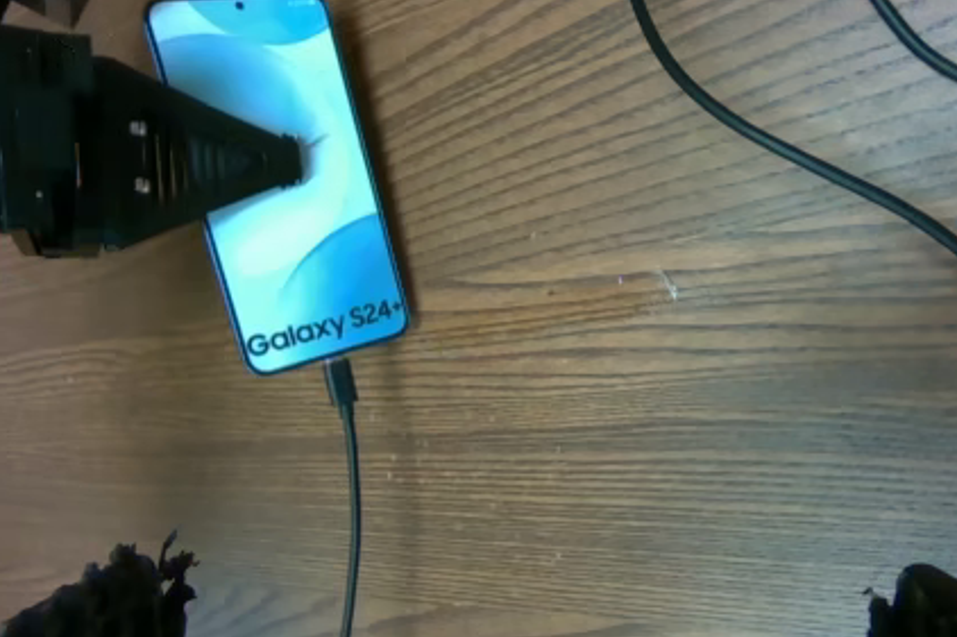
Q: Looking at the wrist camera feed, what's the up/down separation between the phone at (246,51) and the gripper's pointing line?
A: Approximately 2.0 inches up.
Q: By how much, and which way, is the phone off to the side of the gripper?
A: Estimate: 5.0 inches left.
